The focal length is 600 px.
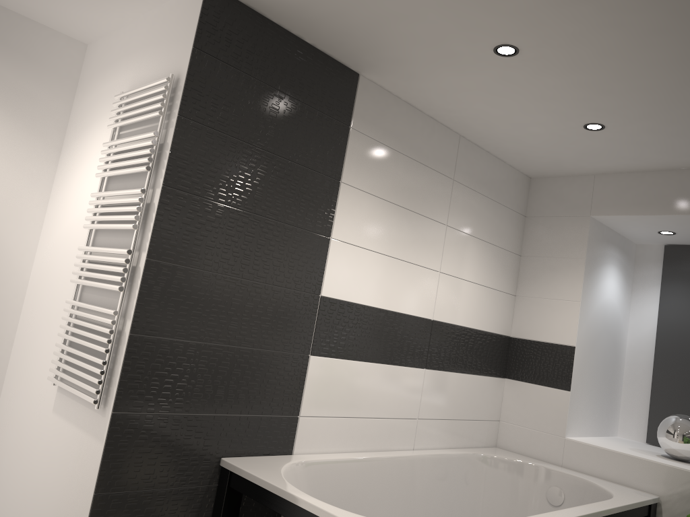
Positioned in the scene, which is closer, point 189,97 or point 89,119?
point 189,97

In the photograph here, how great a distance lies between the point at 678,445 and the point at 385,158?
2351 mm

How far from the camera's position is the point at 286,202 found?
8.72 ft

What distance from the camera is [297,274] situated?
8.90 feet

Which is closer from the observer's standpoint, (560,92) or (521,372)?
(560,92)

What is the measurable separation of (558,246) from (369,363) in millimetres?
1673

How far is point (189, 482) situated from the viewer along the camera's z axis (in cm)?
234

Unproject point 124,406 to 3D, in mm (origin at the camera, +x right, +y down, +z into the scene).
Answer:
(-795, 606, 2150)

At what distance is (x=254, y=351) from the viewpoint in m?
2.55

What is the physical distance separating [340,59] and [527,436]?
261 cm

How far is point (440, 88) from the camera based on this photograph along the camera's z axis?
2993 millimetres

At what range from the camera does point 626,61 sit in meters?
2.43

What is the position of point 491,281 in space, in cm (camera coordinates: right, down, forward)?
(95, 28, 387)

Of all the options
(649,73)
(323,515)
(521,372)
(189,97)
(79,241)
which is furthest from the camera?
(521,372)

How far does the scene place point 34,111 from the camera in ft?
9.93

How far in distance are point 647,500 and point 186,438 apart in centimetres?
236

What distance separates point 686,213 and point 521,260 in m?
1.05

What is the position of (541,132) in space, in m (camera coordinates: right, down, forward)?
(1.10, -0.60, 3.34)

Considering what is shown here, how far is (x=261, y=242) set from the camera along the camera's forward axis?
8.43ft

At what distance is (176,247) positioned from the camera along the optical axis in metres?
2.29

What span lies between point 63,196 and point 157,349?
117 centimetres

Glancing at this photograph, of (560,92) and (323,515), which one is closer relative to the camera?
(323,515)

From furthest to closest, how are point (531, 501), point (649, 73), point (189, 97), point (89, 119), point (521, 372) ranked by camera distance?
point (521, 372), point (531, 501), point (89, 119), point (649, 73), point (189, 97)
